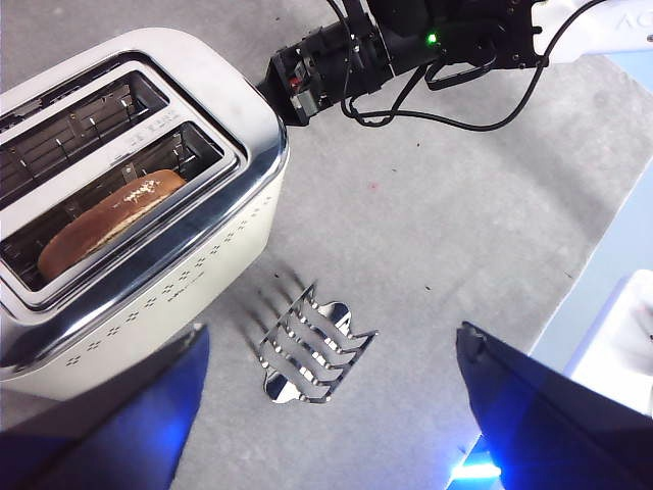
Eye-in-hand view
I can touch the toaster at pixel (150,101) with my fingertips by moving 5 inches left, 2 inches up and 9 inches forward.
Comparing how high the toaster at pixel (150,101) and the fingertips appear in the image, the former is higher.
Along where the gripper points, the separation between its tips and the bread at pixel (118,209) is 6 inches.
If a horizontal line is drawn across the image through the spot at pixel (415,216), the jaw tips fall below it.
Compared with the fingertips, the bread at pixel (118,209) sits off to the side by 5 inches left.
